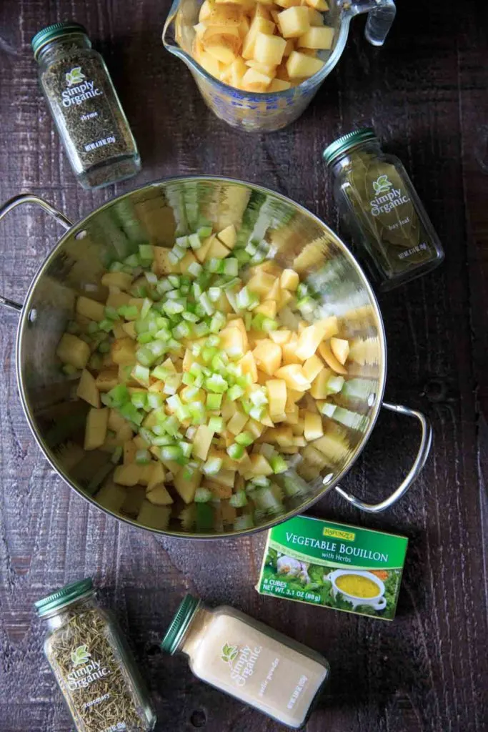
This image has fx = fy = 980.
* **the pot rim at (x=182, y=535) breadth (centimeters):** 23
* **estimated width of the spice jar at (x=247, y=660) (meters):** 0.05
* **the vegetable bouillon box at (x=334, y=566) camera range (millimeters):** 690
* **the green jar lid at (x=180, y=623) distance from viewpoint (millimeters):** 655
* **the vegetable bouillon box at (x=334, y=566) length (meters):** 0.10
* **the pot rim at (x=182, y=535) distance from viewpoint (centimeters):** 62
